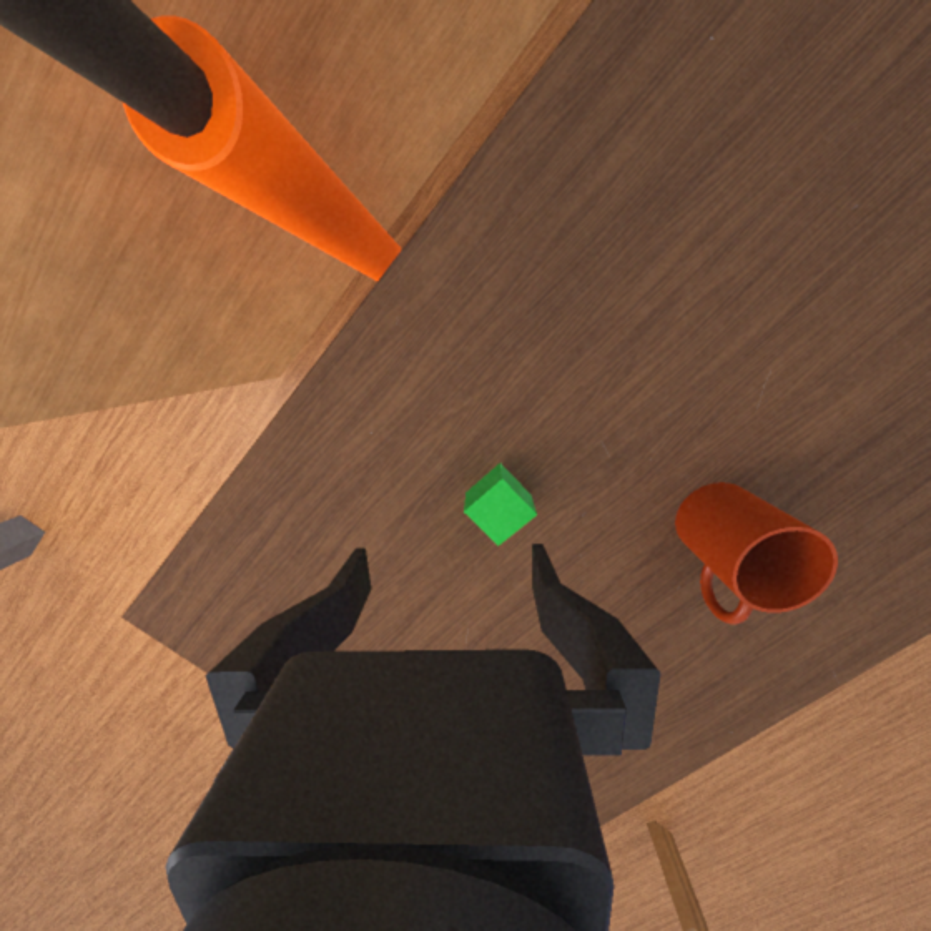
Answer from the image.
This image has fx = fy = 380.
By how much should the gripper move forward to bring its tips level with the spot at pixel (868,268)?
1) 34.1 cm
2) 21.5 cm
Answer: 2)
To get my fingers lined up with the cube, which way and how far do I move sideways?
1) left by 3.0 cm
2) right by 3.0 cm
Answer: 2)
How far ahead, along the approach direction, is the cube from the gripper fingers?
1) 55.7 cm
2) 17.1 cm
3) 25.4 cm
4) 37.6 cm
Answer: 2)
Is the mug less than 50 cm from the gripper's fingertips?
1) No
2) Yes
Answer: 2)
How deep is the spot at pixel (612,155) relative to the fingertips, in the gripper's pointing direction?
1) 21.6 cm
2) 41.9 cm
Answer: 1)
Does the spot at pixel (868,268) lie left or right of the jaws?
1) left
2) right
Answer: 2)
Robot, is the spot at pixel (644,78) under 20 cm from your finger tips?
1) No
2) Yes
Answer: 1)
in my own camera frame should I move up or down so I'm pointing straight at the spot at pixel (868,268)
1) up
2) down
Answer: 1)
